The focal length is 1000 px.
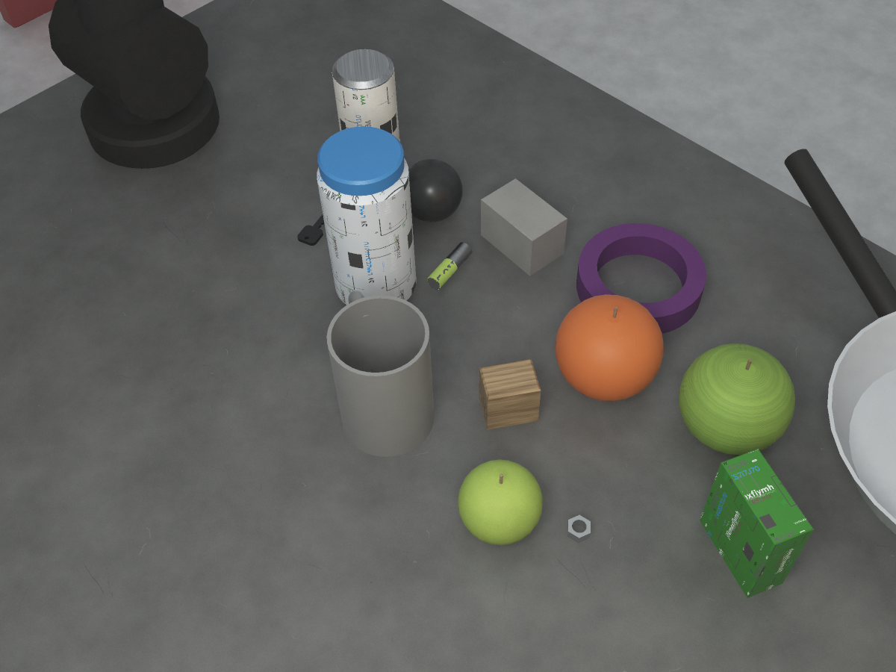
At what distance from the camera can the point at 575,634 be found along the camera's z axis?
683 mm

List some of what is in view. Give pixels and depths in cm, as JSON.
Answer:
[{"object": "jar", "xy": [367, 213], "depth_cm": 76.0}, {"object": "key", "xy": [311, 233], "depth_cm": 91.6}]

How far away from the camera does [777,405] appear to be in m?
0.716

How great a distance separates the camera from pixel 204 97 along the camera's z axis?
3.245 ft

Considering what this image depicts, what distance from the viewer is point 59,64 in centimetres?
206.9

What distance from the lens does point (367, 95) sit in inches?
33.39

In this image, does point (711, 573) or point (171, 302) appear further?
point (171, 302)

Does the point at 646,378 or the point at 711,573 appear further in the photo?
the point at 646,378

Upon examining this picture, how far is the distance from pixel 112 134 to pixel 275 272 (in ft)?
0.739

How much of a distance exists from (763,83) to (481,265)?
1316 mm

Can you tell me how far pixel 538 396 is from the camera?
76.1cm

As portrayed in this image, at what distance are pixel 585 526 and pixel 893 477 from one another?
0.771 ft

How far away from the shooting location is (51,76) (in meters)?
2.045

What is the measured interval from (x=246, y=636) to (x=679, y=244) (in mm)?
478

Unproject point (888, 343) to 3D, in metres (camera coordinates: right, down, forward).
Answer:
(0.350, 0.006, 0.797)

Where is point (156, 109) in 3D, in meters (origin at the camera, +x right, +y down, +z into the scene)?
(-0.271, -0.211, 0.935)

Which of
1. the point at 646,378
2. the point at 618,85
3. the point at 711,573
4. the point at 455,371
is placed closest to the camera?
the point at 711,573

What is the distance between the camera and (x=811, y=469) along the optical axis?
0.758 meters
